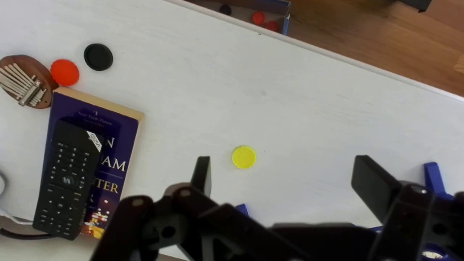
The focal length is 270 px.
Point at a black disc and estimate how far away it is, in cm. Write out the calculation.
Pixel: (98, 57)
Endpoints: (83, 57), (112, 57)
Span in pixels = 112 - 83 = 29 px
Real span: about 3.3 cm
Distance from the camera = focal length * real span / span in pixels = 270 * 3.3 / 29 = 30.7 cm
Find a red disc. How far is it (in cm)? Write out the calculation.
Pixel: (64, 72)
Endpoints: (64, 59), (64, 86)
Span in pixels = 86 - 59 = 27 px
Real span: about 3.2 cm
Distance from the camera = focal length * real span / span in pixels = 270 * 3.2 / 27 = 32.0 cm
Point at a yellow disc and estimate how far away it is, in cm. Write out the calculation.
Pixel: (243, 157)
Endpoints: (231, 157), (255, 157)
Span in pixels = 255 - 231 = 24 px
Real span: about 3.3 cm
Distance from the camera = focal length * real span / span in pixels = 270 * 3.3 / 24 = 37.1 cm
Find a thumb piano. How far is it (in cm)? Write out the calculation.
Pixel: (27, 82)
Endpoints: (11, 97), (41, 64)
Span in pixels = sqrt((41 - 11)^2 + (97 - 64)^2) = 45 px
Real span: about 5.5 cm
Distance from the camera = focal length * real span / span in pixels = 270 * 5.5 / 45 = 33.0 cm
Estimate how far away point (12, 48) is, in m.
0.317
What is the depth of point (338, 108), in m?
0.338
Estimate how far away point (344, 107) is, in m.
0.338
